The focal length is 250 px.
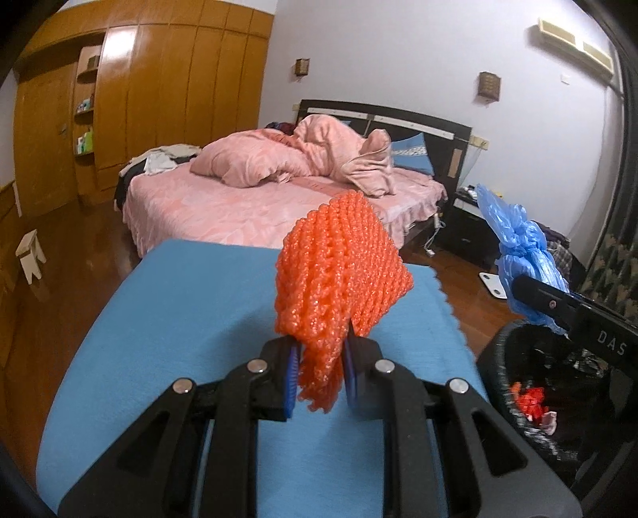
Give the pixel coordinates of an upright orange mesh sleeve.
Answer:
(339, 271)

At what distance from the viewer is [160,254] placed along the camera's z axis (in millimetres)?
415

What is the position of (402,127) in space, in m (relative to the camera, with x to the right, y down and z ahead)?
(0.753, -1.222, 1.902)

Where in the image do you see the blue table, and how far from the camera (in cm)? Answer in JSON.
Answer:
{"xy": [191, 319], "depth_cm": 29.9}

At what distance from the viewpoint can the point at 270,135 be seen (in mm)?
1254

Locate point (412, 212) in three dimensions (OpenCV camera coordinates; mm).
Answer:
(499, -266, 1249)

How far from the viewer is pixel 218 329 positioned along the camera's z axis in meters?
0.29

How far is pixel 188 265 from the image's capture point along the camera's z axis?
0.40 m

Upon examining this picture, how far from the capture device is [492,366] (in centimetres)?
26.9

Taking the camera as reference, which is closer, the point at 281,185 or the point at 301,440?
the point at 301,440

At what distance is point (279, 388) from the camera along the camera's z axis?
69 millimetres

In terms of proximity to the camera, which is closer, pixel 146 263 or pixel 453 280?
pixel 146 263

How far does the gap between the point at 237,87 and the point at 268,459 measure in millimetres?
3617

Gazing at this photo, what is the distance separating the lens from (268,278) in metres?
0.40

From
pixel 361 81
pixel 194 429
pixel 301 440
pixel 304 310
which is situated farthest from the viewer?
pixel 361 81

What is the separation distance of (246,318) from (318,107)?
274.8 cm

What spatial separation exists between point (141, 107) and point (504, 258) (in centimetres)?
310.6

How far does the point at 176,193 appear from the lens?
2.674ft

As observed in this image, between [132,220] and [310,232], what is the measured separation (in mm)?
1363
